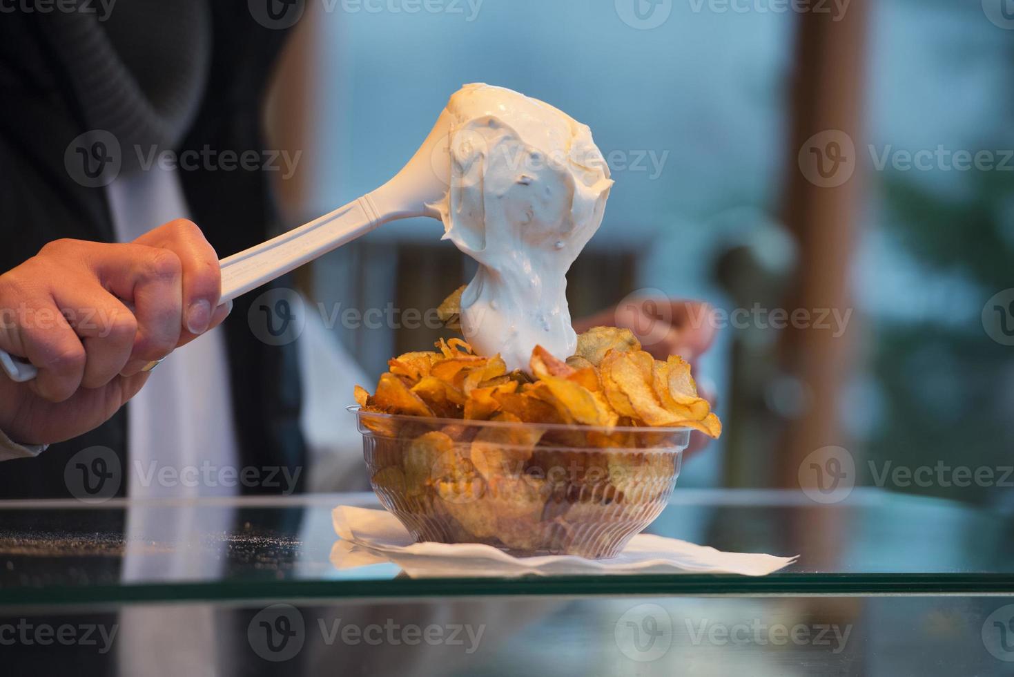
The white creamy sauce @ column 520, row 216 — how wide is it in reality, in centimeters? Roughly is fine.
My estimate is 7 cm.
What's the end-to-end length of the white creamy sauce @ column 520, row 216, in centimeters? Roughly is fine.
Around 12 cm, longest side.
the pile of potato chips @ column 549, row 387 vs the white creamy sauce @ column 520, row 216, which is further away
The white creamy sauce, by depth.
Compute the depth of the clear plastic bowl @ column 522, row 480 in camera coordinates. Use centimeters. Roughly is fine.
55 cm.
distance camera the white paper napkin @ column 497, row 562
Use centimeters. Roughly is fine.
About 52 cm from the camera.
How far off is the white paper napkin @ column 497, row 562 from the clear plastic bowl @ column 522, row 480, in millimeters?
They're about 40 mm apart.
